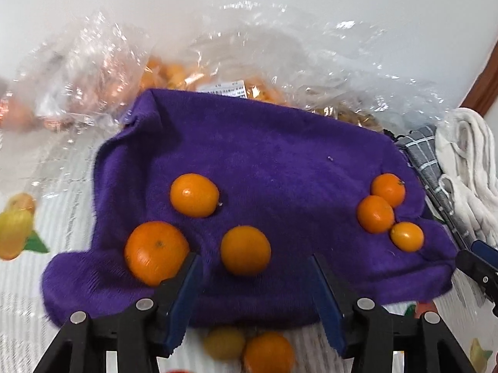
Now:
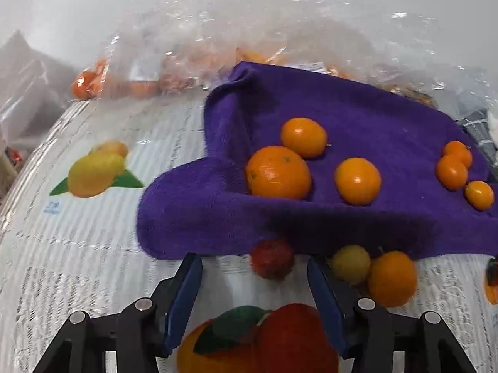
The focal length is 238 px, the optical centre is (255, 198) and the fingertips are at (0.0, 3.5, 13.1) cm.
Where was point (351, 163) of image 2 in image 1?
[238, 233]
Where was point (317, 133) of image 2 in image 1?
[207, 193]
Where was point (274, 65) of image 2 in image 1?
[184, 90]
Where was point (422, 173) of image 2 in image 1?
[342, 217]
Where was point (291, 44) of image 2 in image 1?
[211, 59]
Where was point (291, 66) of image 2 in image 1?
[204, 90]
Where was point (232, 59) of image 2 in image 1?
[137, 86]
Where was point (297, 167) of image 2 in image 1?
[170, 251]
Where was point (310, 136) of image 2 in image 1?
[198, 198]
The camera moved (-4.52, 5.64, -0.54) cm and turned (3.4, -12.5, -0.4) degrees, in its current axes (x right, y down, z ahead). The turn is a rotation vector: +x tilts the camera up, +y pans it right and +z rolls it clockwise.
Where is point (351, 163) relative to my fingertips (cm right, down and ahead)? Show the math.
Match in image 1: (238, 233)
Lens distortion: small
With the camera's turn undone = (238, 233) rotated by (-3.4, 12.5, 0.4) degrees = (290, 248)
Disparity in y = 248 - 163 = 85 px
Pixels from centre = 248 - 198 = 50 px
Depth = (focal length * move down - pixels from centre * move ahead) / disparity = (238 * 5.64 - 50 * (-0.54)) / 85 = (1342.32 - (-27)) / 85 = 1369.32 / 85 = 16.1 cm
Right of the camera ≈ 7.0 cm
Down from the camera ≈ -2.5 cm
Offset = (right, down, depth) - fingertips = (7.0, -2.5, 16.1) - (0.0, 3.5, 13.1) = (7.0, -6.0, 3.0) cm
Between the fingers? no
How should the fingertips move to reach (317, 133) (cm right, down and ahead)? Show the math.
Match in image 1: (207, 193)
Lens distortion: small
With the camera's turn undone = (207, 193) rotated by (-3.4, 12.5, 0.4) degrees = (260, 207)
Disparity in y = 207 - 133 = 74 px
Pixels from centre = 207 - 198 = 9 px
Depth = (focal length * move down - pixels from centre * move ahead) / disparity = (238 * 5.64 - 9 * (-0.54)) / 74 = (1342.32 - (-4.86)) / 74 = 1347.18 / 74 = 18.2 cm
Right of the camera ≈ 5.0 cm
Down from the camera ≈ -5.2 cm
Offset = (right, down, depth) - fingertips = (5.0, -5.2, 18.2) - (0.0, 3.5, 13.1) = (5.0, -8.7, 5.1) cm
Between the fingers? no
